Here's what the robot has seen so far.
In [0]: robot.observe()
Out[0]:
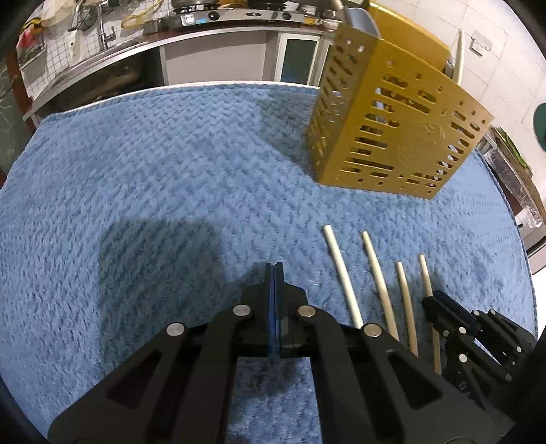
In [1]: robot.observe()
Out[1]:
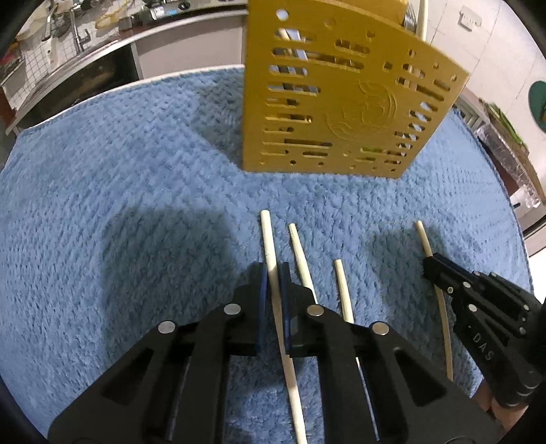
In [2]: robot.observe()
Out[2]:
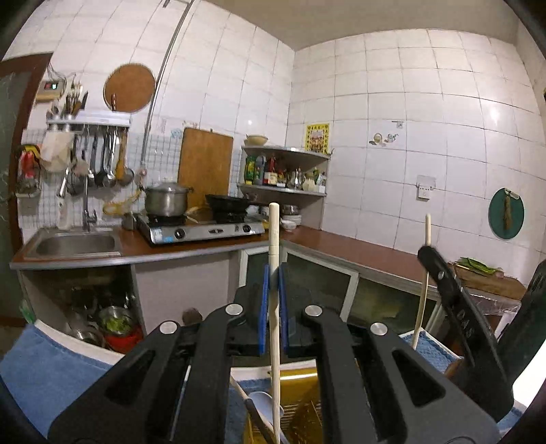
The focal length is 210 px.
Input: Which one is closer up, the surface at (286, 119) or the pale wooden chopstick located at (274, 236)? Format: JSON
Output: {"estimate": "pale wooden chopstick located at (274, 236)"}
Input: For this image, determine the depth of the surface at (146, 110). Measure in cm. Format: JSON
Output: {"estimate_cm": 106.7}
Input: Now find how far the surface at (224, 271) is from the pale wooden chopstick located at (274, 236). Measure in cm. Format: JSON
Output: {"estimate_cm": 110.6}
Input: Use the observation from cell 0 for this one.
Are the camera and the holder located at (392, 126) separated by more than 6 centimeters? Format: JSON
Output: {"estimate": true}
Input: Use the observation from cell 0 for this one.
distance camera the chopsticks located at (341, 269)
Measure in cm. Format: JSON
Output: {"estimate_cm": 13.7}
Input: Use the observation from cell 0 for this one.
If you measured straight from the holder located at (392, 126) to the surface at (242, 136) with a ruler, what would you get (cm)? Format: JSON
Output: {"estimate_cm": 14.0}
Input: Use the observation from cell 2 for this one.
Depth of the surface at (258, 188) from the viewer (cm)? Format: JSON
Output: {"estimate_cm": 182.2}
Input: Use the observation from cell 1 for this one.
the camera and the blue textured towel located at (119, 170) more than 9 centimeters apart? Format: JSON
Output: {"estimate": true}
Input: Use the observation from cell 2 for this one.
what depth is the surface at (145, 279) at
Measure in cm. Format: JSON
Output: {"estimate_cm": 80.2}
